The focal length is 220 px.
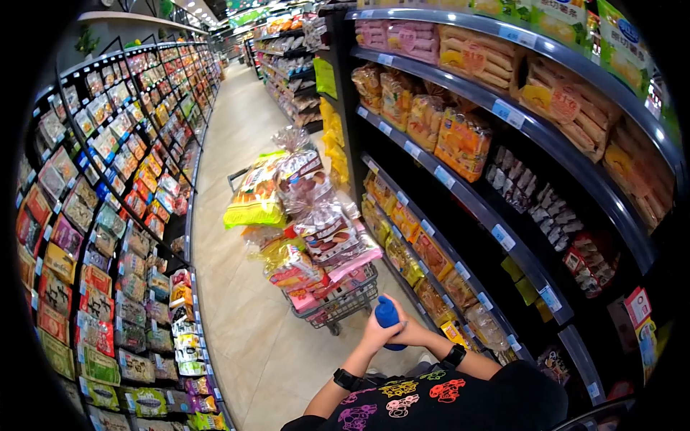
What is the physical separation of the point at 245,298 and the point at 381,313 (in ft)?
5.080

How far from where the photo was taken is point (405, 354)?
47.61 inches

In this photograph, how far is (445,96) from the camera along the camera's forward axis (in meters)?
0.559

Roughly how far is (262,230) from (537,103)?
2.988 feet

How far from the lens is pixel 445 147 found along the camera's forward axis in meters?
0.622

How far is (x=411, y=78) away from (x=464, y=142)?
340mm

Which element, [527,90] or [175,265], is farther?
[175,265]

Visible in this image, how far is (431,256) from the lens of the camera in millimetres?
1017

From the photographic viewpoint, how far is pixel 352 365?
0.377m

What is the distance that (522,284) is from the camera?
1.990 feet

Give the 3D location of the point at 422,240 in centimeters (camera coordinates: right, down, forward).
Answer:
(34.3, 12.8, 105.1)

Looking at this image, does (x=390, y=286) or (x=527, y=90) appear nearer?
(x=527, y=90)

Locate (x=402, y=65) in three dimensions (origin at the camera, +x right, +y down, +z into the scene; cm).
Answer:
(15.2, -46.2, 56.1)

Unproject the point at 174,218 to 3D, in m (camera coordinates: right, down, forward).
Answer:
(-2.036, 0.036, 1.915)

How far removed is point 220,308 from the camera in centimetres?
148.3

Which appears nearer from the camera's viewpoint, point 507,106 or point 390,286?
point 507,106

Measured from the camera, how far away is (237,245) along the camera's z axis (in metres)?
1.882

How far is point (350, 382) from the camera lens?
0.350 metres

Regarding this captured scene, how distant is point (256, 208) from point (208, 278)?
1.530m

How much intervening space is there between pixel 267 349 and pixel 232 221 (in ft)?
3.908

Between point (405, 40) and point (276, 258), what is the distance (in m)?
0.759
